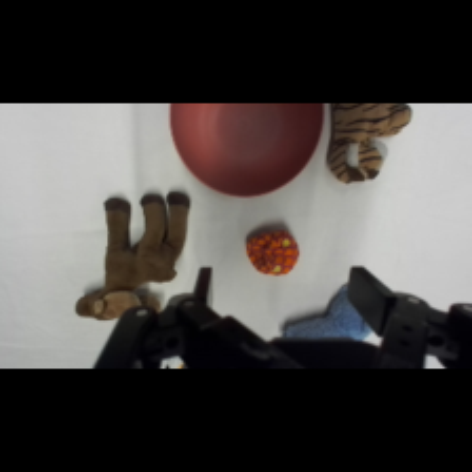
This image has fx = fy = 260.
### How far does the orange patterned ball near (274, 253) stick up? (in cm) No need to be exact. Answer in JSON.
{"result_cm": 5}

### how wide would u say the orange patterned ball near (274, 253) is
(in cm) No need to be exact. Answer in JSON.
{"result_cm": 7}

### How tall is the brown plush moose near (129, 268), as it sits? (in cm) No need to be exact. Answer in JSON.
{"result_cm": 7}

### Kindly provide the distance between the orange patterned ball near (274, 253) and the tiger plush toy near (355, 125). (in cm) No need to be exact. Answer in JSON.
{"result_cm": 19}

